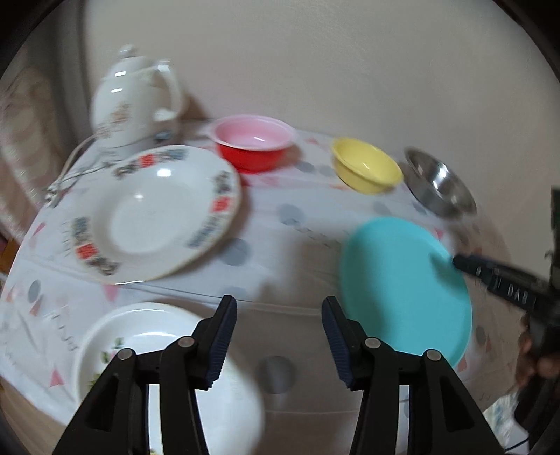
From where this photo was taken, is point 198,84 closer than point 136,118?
No

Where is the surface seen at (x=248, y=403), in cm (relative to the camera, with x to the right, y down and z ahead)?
(-1.9, 10.5, 11.3)

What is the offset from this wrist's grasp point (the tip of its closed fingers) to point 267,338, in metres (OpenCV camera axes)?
(-0.009, 0.042, 0.033)

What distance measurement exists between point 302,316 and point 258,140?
0.263 meters

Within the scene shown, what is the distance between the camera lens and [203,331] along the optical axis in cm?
8.7

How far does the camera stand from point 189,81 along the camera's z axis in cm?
29.7

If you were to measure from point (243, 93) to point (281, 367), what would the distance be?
429 mm

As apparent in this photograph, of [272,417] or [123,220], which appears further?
[123,220]

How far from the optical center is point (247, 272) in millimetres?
196

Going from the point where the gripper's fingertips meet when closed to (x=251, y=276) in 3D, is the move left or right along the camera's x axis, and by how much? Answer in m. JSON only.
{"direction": "left", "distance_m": 0.024}

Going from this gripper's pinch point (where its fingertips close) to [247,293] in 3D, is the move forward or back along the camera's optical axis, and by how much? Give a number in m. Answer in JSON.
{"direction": "forward", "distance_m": 0.054}

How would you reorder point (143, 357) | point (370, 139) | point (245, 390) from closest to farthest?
point (143, 357) → point (245, 390) → point (370, 139)

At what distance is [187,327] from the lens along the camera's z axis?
13.8 centimetres

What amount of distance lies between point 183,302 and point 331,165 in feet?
0.950

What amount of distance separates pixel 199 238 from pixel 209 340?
11.4 centimetres

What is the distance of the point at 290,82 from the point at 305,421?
18.73 inches

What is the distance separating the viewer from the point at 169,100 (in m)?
0.238

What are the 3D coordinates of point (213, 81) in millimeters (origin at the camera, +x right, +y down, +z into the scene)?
(-121, -305, 306)

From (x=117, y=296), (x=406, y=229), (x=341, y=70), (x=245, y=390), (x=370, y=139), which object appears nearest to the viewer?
(x=245, y=390)

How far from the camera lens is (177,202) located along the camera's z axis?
0.760ft

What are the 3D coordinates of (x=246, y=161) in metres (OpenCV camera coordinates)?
(-0.038, -0.100, 0.246)

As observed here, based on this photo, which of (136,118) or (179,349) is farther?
(136,118)

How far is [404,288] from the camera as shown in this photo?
0.670 feet

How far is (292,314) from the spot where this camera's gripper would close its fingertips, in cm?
5.6

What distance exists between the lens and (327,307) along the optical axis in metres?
0.103

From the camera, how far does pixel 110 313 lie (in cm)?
12.7

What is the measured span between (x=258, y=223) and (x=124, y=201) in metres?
0.179
